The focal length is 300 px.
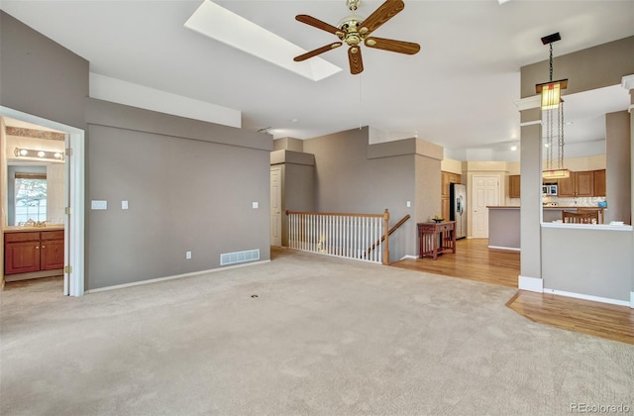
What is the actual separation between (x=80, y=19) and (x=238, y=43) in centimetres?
160

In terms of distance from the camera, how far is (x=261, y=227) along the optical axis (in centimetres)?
602

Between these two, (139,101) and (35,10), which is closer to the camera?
(35,10)

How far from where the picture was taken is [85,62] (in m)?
3.90

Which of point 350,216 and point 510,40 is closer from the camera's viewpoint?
point 510,40

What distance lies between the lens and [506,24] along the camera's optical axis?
318 cm

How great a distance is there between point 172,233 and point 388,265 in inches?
153

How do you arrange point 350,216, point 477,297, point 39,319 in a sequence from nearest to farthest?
point 39,319, point 477,297, point 350,216

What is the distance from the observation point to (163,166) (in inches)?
185

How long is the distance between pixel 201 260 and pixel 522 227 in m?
5.02

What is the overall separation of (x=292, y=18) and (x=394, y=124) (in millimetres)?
4631

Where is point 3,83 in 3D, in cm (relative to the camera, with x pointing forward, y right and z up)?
(287, -305, 121)

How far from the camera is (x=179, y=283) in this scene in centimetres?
443

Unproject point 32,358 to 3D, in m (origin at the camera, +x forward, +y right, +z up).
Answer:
(2.28, -2.20, -1.16)

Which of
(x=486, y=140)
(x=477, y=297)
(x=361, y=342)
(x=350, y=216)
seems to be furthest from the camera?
(x=486, y=140)

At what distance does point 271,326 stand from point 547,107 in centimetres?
386

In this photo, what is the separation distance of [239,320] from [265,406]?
1.37m

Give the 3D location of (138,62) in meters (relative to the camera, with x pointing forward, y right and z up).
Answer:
(3.98, -2.41, 1.96)

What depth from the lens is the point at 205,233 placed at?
5.19 meters

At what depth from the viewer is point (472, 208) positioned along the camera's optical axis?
10141 millimetres

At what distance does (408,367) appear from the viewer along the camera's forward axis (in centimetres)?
211

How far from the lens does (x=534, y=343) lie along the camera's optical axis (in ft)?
8.14
